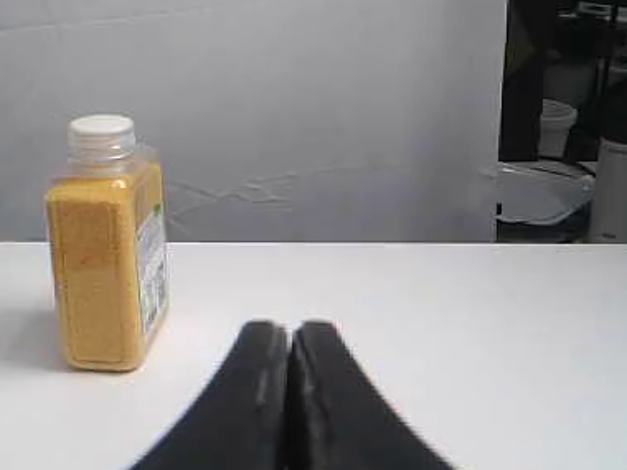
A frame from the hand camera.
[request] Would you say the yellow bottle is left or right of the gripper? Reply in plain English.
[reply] It's left for the yellow bottle.
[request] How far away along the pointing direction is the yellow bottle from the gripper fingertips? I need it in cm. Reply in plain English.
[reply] Roughly 35.4 cm ahead of the tips.
